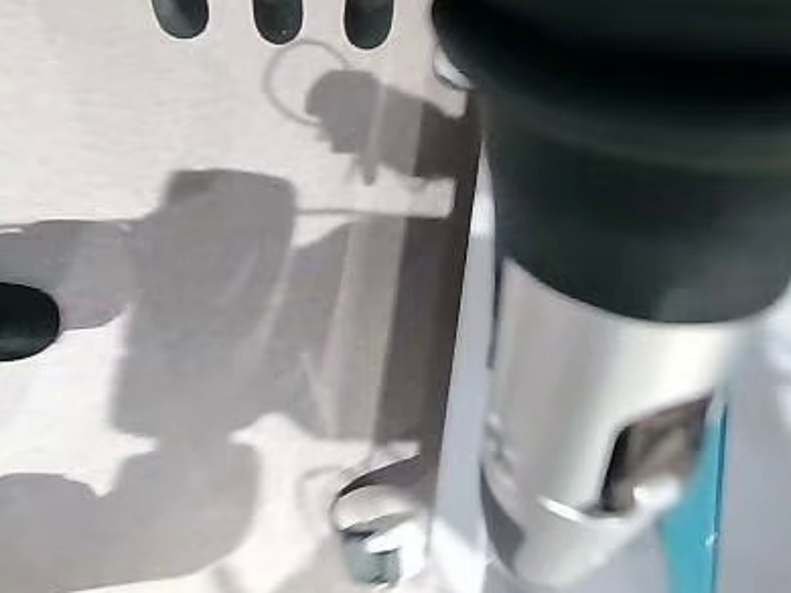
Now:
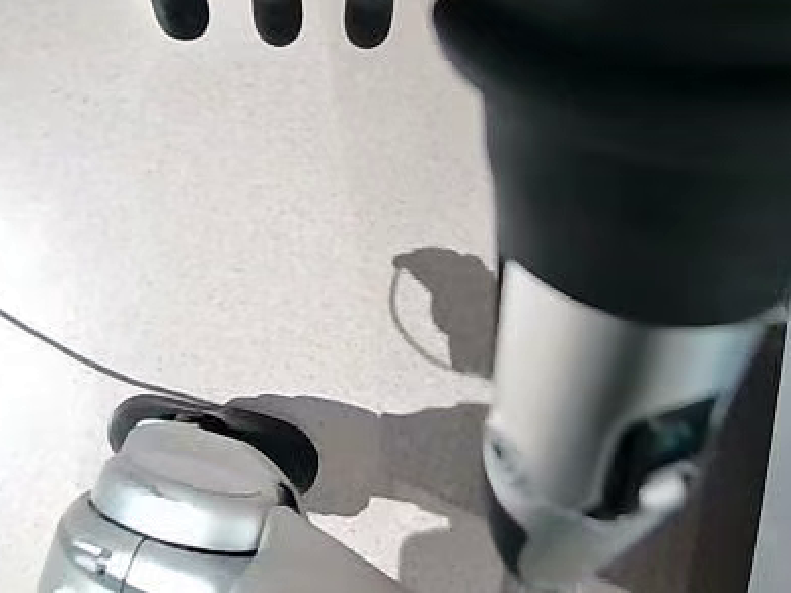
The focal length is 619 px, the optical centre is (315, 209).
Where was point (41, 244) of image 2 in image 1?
out of view
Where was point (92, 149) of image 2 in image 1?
out of view
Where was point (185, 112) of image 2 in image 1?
out of view
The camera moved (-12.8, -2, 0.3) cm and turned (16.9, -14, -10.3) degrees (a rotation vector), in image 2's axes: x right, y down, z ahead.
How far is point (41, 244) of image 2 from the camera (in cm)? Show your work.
In image 1: out of view, so can't triangulate
Depth ≈ 59.0 cm
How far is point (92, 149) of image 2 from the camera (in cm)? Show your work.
In image 1: out of view, so can't triangulate
Depth ≈ 62.9 cm
